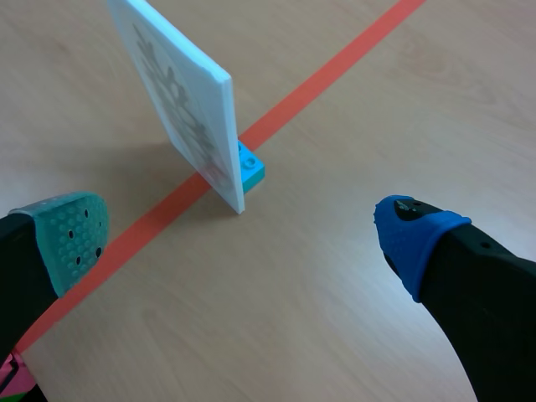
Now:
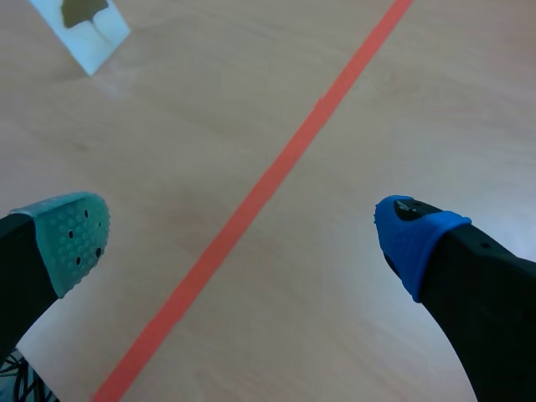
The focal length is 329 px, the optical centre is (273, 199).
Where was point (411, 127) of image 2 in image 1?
[424, 106]
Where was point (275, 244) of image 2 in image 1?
[255, 196]
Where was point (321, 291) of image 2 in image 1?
[292, 253]
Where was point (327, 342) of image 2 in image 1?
[287, 306]
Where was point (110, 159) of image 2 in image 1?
[94, 70]
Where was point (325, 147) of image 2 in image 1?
[329, 107]
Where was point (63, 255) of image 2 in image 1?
on the gripper
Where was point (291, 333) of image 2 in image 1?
[252, 290]
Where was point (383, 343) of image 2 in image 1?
[344, 318]
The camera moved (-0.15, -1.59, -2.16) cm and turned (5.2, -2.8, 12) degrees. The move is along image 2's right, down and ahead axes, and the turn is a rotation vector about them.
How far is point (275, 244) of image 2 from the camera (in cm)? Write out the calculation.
In image 1: (255, 196)
Lens distortion: small
With the camera's turn undone = (255, 196) rotated by (-5.2, 2.8, -12) degrees = (274, 228)
Disparity in y = 228 - 244 = -16 px
Pixels from centre = 228 - 199 = 29 px
Depth = (focal length * move down - pixels from centre * move ahead) / disparity = (329 * (-1.59) - 29 * (-2.16)) / (-16) = (-523.11 - (-62.64)) / (-16) = -460.47 / (-16) = 28.8 cm
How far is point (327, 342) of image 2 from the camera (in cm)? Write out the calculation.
In image 1: (287, 306)
Lens distortion: small
With the camera's turn undone = (287, 306) rotated by (-5.2, 2.8, -12) degrees = (330, 333)
Disparity in y = 333 - 342 = -9 px, too small to triangulate
Depth ≈ 24.8 cm
